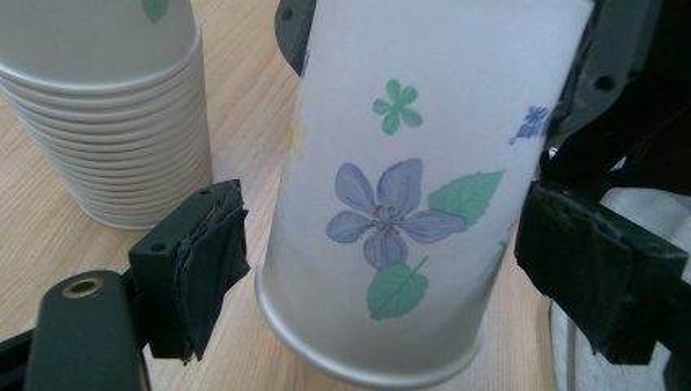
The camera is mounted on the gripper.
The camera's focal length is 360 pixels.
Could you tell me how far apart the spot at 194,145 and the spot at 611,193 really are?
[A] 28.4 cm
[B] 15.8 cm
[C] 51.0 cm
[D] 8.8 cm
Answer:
[A]
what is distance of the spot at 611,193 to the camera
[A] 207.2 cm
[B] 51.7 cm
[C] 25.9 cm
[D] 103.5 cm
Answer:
[C]
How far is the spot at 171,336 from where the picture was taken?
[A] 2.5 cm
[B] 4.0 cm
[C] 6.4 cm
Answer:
[C]
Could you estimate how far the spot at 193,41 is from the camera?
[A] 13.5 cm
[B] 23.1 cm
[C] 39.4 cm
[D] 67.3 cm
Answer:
[A]
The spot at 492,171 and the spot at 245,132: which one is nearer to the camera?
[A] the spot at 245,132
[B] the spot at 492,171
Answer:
[B]
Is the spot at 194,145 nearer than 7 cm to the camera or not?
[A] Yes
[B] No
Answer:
[B]
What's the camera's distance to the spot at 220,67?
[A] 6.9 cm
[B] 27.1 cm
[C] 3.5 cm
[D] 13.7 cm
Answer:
[B]
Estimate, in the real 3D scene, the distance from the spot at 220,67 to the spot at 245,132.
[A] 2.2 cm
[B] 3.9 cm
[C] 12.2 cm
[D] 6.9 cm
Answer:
[D]
